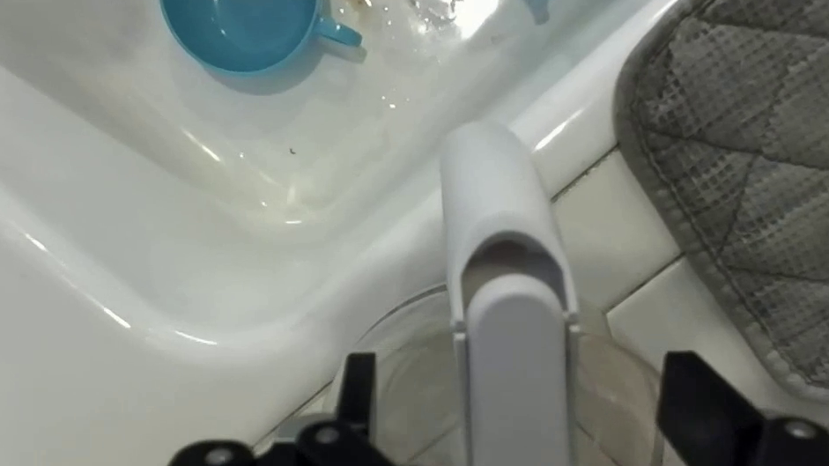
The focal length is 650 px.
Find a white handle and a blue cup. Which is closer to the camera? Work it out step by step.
White handle: at (522, 397), depth ≈ 13.5 cm
Blue cup: at (241, 23), depth ≈ 42.3 cm
Compare the depths: 13.5 < 42.3
Closer to the camera: white handle
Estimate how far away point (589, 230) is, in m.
0.280
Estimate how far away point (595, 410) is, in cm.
30.3
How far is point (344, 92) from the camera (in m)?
0.446
